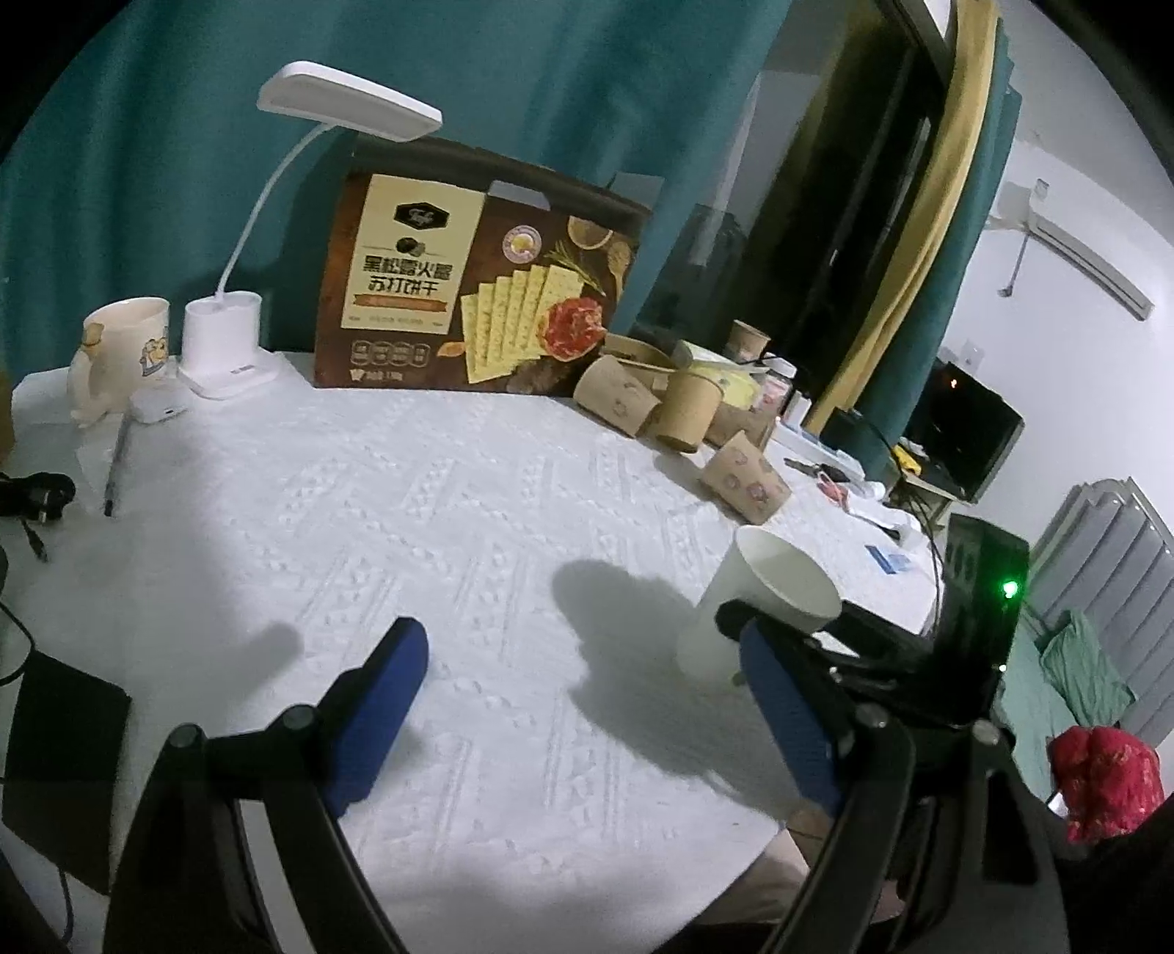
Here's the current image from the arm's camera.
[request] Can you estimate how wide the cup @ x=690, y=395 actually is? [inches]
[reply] 2.4 inches
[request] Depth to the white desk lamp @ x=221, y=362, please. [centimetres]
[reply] 31.4 centimetres
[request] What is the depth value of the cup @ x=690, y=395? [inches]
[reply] 19.1 inches
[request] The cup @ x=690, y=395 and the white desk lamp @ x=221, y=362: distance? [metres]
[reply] 0.496 metres
